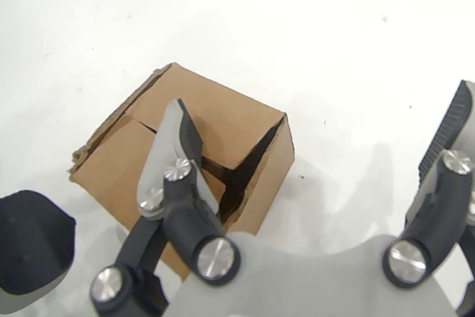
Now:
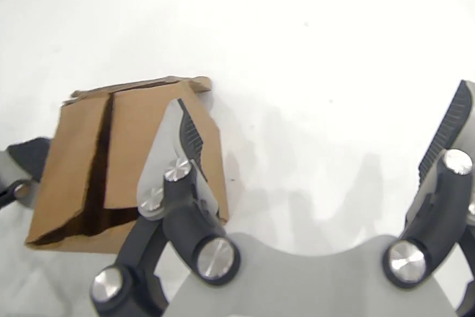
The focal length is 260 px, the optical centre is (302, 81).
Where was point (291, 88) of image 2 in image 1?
[367, 86]
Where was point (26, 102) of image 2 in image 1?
[95, 65]
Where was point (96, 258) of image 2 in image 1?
hidden
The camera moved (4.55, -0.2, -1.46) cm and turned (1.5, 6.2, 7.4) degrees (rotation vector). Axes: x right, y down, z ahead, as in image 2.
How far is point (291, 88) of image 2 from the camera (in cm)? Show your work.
Match in image 1: (367, 86)
Lens distortion: small
With the camera's turn undone = (367, 86) rotated by (-1.5, -6.2, -7.4) degrees = (338, 86)
Disparity in x = 338 - 291 = 47 px
Pixels from centre = 338 - 302 = 36 px
Depth = (focal length · move right - pixels from centre · move ahead) / disparity = (260 · 4.55 - 36 · (-1.46)) / 47 = (1183 - (-52.56)) / 47 = 1235.56 / 47 = 26.3 cm
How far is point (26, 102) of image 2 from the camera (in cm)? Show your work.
Match in image 1: (95, 65)
Lens distortion: too large to triangulate
Depth by eye ≈ 23.6 cm
